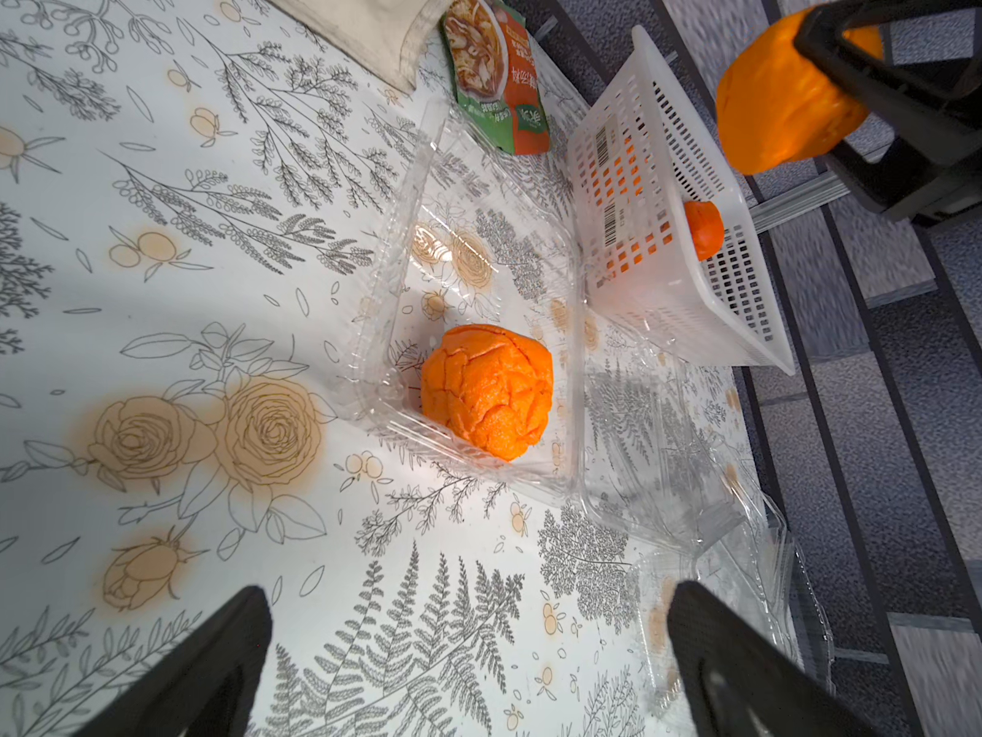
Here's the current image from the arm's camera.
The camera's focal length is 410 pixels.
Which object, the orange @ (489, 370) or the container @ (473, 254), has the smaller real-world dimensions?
the orange
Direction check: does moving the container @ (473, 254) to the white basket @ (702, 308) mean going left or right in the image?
right
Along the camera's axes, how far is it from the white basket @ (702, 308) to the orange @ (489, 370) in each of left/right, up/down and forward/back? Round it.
7 inches to the left, 2 inches down, 5 inches back
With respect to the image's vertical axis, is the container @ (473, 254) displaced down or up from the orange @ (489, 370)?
up
